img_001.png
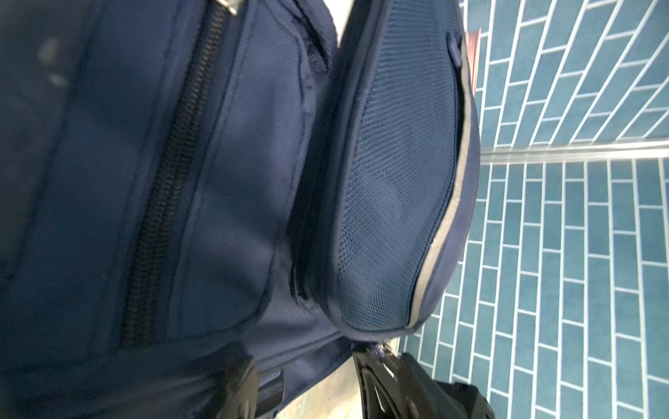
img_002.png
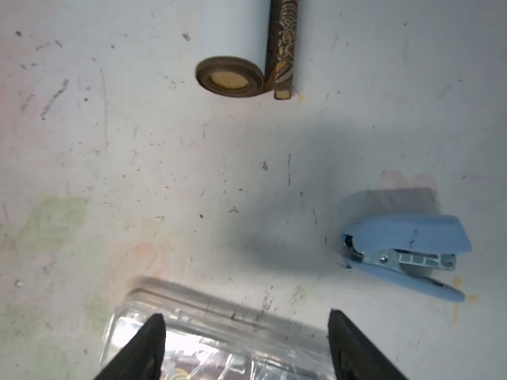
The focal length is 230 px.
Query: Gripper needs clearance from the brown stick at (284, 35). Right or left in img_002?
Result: left
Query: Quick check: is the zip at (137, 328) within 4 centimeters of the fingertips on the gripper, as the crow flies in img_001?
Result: no
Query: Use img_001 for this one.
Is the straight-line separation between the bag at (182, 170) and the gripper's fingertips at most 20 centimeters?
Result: yes
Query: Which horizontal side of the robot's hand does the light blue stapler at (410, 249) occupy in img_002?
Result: right
